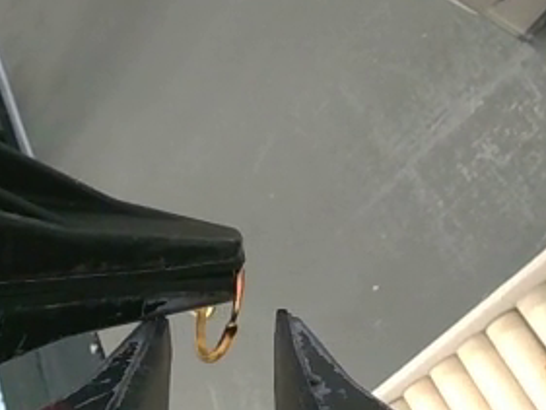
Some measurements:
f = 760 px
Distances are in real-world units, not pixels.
The distance of point [323, 203] from point [107, 10] is about 25.3 centimeters.
Of point [535, 296] and point [422, 14], nearest the camera position is point [535, 296].
Between point [323, 203] and point [133, 317], the one closer to the camera is point [133, 317].
A straight line from point [422, 14] to point [269, 341] would be 17.7 centimeters long.
Relative to the camera, point [269, 341] sits at a depth of 39.2 centimeters.
Of the pair point [259, 183] and point [107, 10], the one farther out is point [107, 10].
